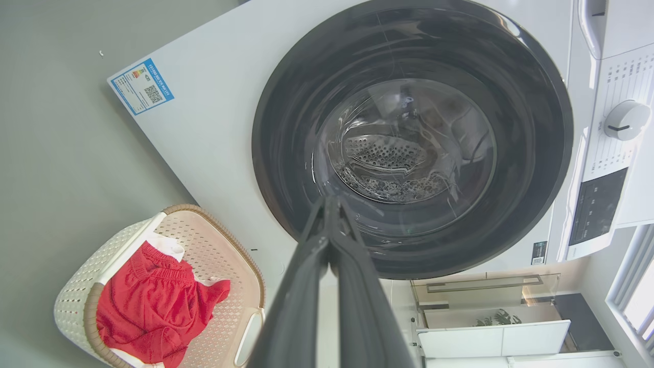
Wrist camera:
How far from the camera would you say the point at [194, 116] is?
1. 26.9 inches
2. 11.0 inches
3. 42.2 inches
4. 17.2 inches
4
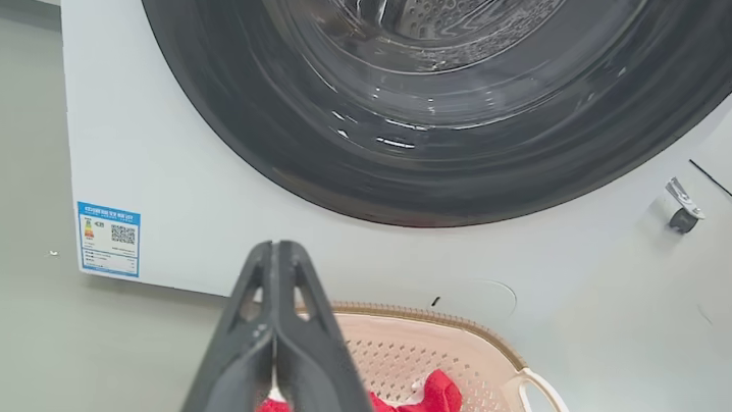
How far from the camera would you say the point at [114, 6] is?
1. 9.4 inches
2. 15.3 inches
2
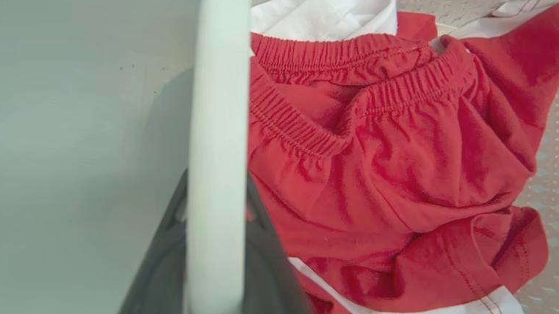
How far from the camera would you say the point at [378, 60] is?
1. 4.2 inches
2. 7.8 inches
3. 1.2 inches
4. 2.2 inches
2
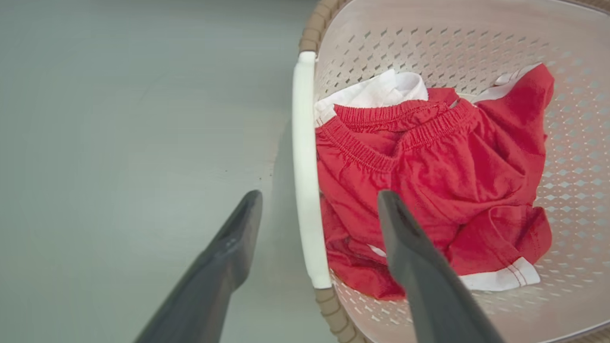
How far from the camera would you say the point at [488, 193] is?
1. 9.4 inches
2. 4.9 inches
1
